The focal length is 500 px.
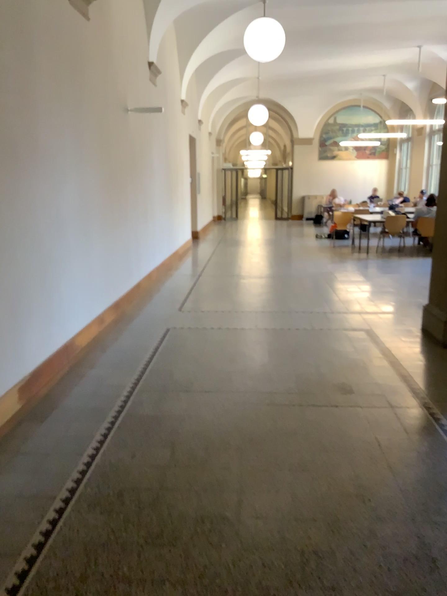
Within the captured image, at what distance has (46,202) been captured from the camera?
12.2ft

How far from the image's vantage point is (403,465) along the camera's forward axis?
2721mm

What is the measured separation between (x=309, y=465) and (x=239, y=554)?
30.7 inches

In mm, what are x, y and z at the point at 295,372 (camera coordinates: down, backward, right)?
(658, -4074, 594)

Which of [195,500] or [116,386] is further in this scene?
[116,386]

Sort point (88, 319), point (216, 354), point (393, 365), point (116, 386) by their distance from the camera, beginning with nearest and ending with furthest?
point (116, 386) < point (393, 365) < point (216, 354) < point (88, 319)

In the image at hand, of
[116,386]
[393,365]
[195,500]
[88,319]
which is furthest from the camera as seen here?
[88,319]

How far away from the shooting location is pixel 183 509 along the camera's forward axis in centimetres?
236

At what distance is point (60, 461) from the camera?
277cm

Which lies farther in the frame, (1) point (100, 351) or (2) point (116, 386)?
(1) point (100, 351)

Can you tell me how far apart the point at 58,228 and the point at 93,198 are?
0.95m

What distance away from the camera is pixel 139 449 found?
2893 mm

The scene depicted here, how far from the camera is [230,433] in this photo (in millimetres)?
3088

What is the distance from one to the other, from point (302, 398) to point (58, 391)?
1796 mm

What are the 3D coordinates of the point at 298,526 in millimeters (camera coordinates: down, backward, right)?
(1045, -2234, 336)

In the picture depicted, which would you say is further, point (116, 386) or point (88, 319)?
point (88, 319)

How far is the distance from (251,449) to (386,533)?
905 millimetres

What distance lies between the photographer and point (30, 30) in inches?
135

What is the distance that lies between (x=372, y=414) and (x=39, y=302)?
244cm

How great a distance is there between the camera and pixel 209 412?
3377 mm

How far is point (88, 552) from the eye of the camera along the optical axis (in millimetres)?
2088

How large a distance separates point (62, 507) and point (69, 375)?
180 centimetres

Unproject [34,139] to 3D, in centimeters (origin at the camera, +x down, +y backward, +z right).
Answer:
(-107, -353, -132)
